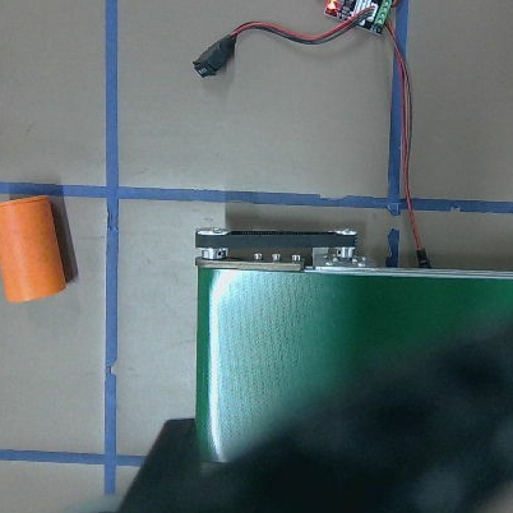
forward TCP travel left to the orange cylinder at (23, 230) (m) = 0.314
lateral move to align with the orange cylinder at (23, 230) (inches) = left 10.1
